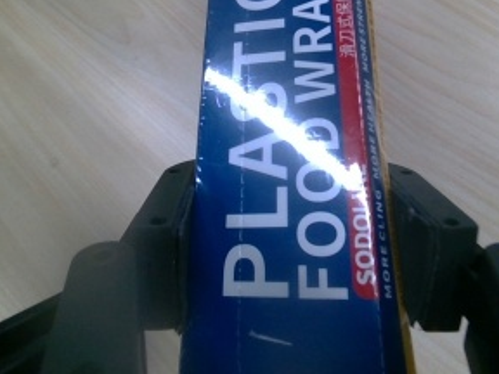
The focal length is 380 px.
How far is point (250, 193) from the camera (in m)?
0.072
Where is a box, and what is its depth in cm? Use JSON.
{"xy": [295, 312], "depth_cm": 6.3}
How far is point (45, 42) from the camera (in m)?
0.260
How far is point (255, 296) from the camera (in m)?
0.065
